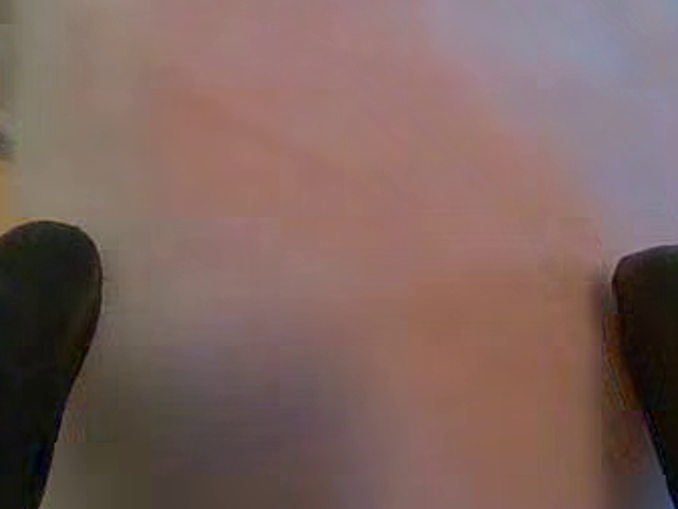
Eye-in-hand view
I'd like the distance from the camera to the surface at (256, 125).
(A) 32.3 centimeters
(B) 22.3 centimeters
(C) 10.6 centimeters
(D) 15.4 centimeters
C
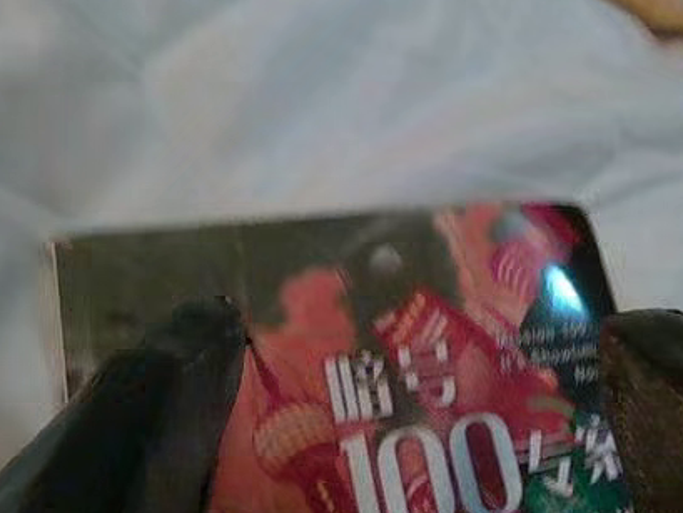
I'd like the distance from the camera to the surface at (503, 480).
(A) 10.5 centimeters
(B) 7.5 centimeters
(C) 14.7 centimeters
C
